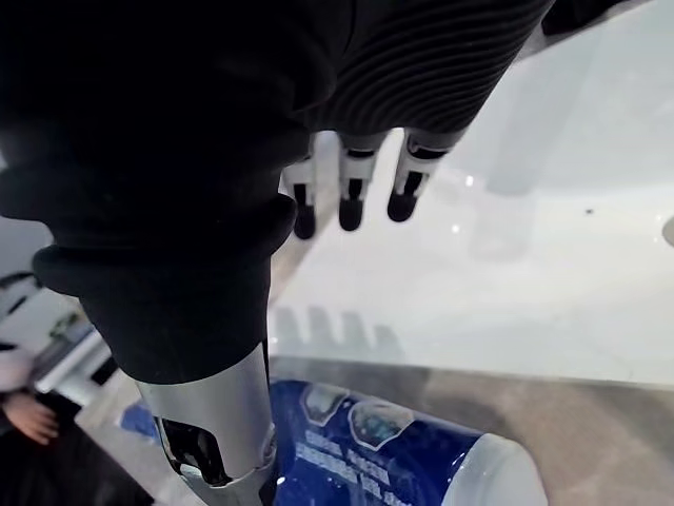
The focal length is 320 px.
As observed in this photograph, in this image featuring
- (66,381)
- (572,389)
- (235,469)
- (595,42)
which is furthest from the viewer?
(66,381)

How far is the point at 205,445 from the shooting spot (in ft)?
0.24

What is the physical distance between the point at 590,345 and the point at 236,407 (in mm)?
195

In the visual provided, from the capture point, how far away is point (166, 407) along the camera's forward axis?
0.225ft

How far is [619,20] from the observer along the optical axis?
0.24 meters

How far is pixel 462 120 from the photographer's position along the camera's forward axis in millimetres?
81

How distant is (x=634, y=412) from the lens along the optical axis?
10.2 centimetres

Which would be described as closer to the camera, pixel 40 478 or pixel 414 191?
pixel 414 191

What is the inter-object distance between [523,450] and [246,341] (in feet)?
0.31

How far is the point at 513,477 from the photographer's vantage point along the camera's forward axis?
0.304 feet

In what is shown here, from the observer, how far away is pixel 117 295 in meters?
0.05

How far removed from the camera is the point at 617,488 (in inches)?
3.52

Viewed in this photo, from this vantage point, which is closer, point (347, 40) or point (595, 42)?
point (347, 40)

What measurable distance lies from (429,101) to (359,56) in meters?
0.02

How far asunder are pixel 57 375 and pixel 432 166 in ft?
3.06

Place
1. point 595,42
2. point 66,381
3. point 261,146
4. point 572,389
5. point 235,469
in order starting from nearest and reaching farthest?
point 261,146 → point 235,469 → point 572,389 → point 595,42 → point 66,381

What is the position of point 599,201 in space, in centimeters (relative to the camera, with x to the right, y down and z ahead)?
(24.3, -5.8, 28.8)

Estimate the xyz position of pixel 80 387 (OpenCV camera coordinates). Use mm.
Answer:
(-584, 285, 752)

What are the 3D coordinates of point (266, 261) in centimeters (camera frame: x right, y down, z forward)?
(-1.2, -0.1, 6.4)

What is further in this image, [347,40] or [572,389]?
[572,389]

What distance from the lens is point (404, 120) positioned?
0.259 feet

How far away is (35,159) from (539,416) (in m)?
0.15

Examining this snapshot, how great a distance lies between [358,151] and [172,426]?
10.0 centimetres
